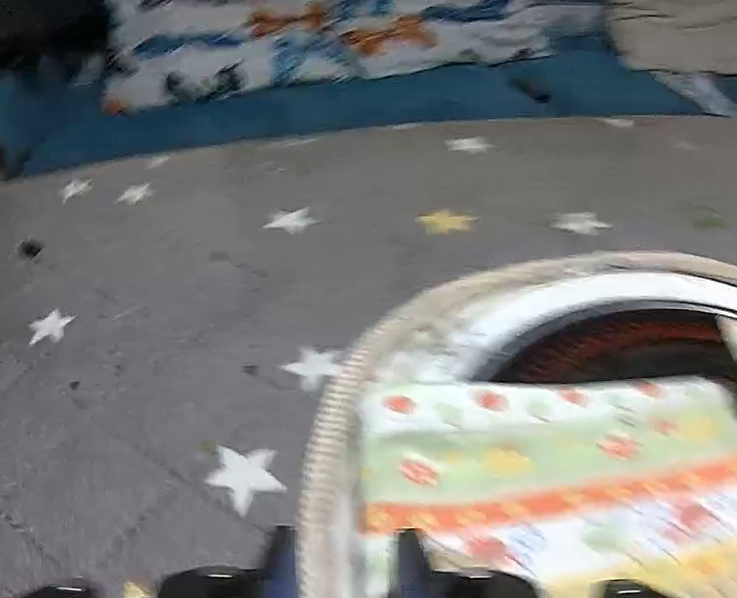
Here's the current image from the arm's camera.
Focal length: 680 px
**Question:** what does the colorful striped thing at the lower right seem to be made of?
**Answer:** fabric, by the look of it

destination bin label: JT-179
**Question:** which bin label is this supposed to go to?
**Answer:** it should go to the bin labeled JT-179.

**Question:** Estimate depth: the surface at (328,555). Report lengths in millimetres.
**Answer:** 200 mm

**Question:** Quick check: how far is the surface at (25,383) from the green-and-orange patterned cloth @ (660,467)? Report lengths in millimetres.
**Answer:** 260 mm

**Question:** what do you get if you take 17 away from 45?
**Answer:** 28

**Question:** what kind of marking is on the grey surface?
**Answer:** it has scattered stars on it, mostly white with a few in yellow.

**Question:** I'm checking: the green-and-orange patterned cloth @ (660,467) further than 340 mm from the camera? (yes/no)
**Answer:** no

**Question:** Tell me how far into the scene the surface at (641,265) sits, measured from the camera. Report lengths in millimetres.
**Answer:** 330 mm

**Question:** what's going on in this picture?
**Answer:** a blurry view from above of a round, pale-rimmed container with a colorful patterned cloth in it, sitting on a grey surface with more fabric at the back.

